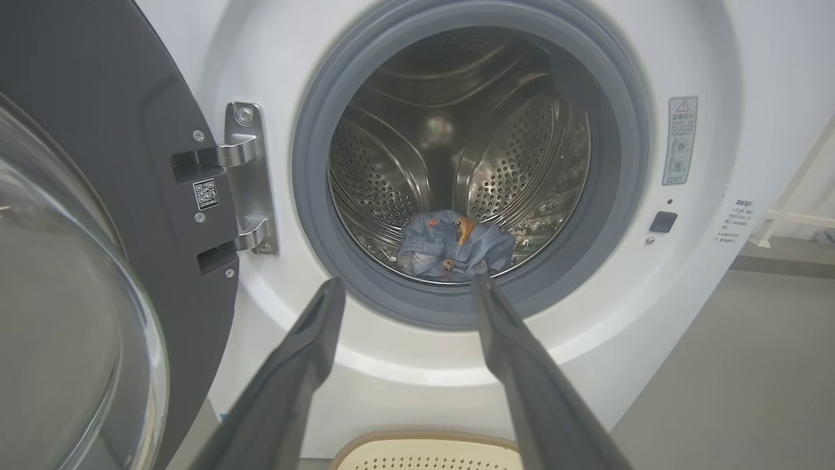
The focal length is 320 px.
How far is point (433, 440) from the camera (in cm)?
40.3
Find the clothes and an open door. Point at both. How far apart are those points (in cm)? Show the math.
Clothes: at (456, 245), depth ≈ 42.5 cm
Open door: at (98, 196), depth ≈ 15.6 cm
Gap in the image plane ≈ 22.0 cm
Depth gap = 42.5 - 15.6 = 26.9 cm
Total distance = √(gap in the image plane² + depth gap²) = √(22.0² + 26.9²) = 34.8 cm
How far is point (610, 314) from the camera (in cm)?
35.9
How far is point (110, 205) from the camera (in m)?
0.162
